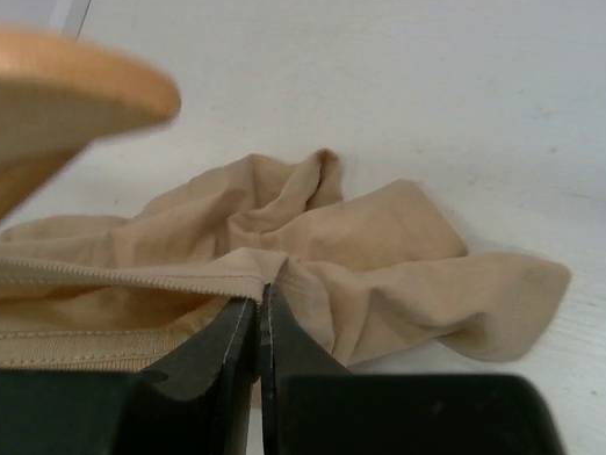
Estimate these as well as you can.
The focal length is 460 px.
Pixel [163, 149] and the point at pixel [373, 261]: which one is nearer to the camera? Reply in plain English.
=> The point at pixel [373, 261] is closer.
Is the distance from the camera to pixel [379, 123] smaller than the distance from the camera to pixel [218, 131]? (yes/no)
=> yes
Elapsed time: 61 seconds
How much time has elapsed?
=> 61 seconds have elapsed.
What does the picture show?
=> A dark gripper pinches a piece of crumpled tan fabric lying on a white surface, with a blurry light-brown object at the upper left.
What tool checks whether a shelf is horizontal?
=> A spirit level
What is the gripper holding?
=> It is holding the edge of a tan piece of fabric.
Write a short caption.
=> A robot gripper grasps tan cloth on a white surface.
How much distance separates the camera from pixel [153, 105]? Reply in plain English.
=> I'd say 0.079 m.
